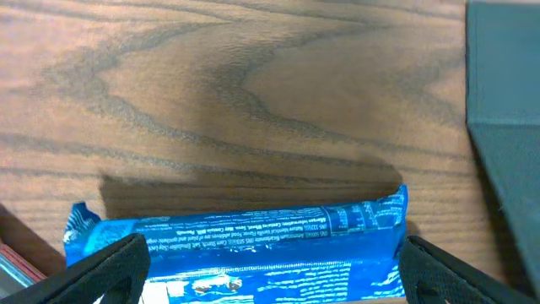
Prompt: if the hand moves 0.85 centimetres straight ahead, does it still fall short of the blue foil packet at pixel column 245, row 241
Response: Yes.

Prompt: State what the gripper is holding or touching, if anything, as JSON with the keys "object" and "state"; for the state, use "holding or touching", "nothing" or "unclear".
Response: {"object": "shiny blue packet", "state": "unclear"}

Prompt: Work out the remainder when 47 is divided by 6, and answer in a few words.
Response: The remainder is 5.

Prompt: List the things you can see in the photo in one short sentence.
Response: A shiny blue packet with small white print, a dark grey-green object at the right, part of a dark object at the lower left, and two dark gripper fingertips are seen on or above a wood-grain surface.

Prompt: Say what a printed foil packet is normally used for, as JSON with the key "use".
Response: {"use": "wrapping and protecting a product, often a snack or other food"}

Prompt: Is the blue foil packet at pixel column 245, row 241 to your left, gripper-wise?
Response: Yes.

